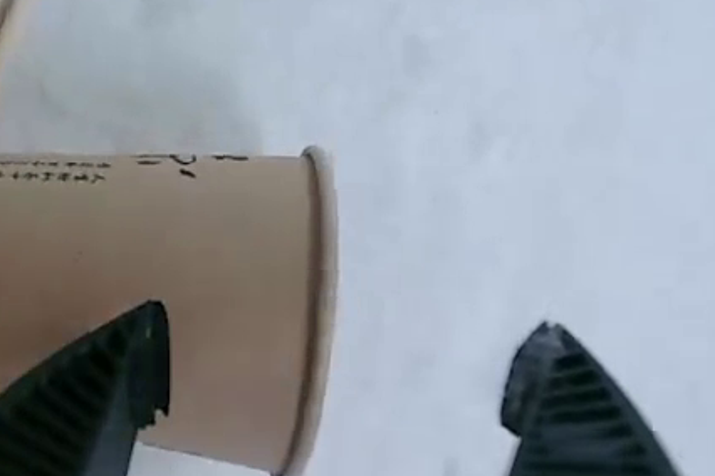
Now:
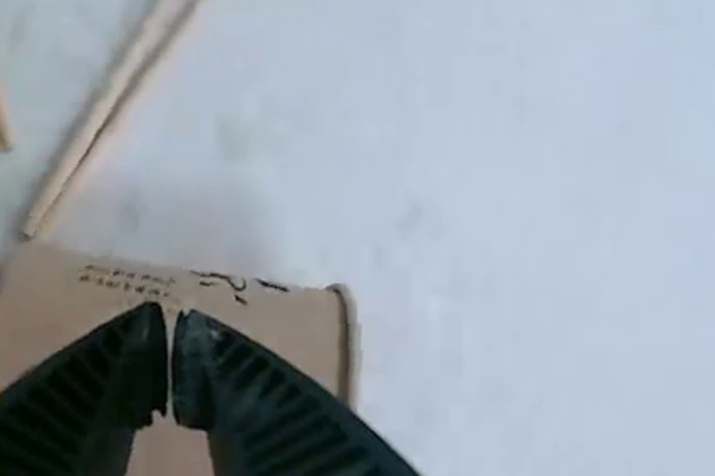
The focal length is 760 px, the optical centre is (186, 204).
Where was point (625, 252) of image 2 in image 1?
[672, 82]
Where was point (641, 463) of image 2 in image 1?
[710, 325]
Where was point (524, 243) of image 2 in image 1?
[547, 90]
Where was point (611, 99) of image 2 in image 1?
out of view
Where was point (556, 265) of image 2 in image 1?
[588, 111]
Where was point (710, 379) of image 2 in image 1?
out of view
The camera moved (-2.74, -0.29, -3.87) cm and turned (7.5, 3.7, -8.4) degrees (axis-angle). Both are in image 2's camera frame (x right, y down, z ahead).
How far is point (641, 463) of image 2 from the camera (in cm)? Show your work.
In image 1: (710, 325)
Lens distortion: small
With the camera's turn undone = (710, 325) rotated by (-7.5, -3.7, 8.4) degrees = (628, 495)
Shift in y = 495 - 463 = 32 px
Pixels from centre = 495 - 204 = 291 px
Depth = (focal length * move down - pixels from centre * move ahead) / shift = (760 * (-0.29) - 291 * (-3.87)) / 32 = (-220.4 - (-1126.17)) / 32 = 905.77 / 32 = 28.3 cm
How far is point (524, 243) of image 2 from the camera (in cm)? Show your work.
In image 1: (547, 90)
Lens distortion: small
With the camera's turn undone = (547, 90) rotated by (-7.5, -3.7, 8.4) degrees = (492, 240)
Shift in x = 492 - 524 = -32 px
Pixels from centre = 492 - 186 = 306 px
Depth = (focal length * move right - pixels from centre * move ahead) / shift = (760 * (-2.74) - 306 * (-3.87)) / (-32) = (-2082.4 - (-1184.22)) / (-32) = -898.18 / (-32) = 28.1 cm
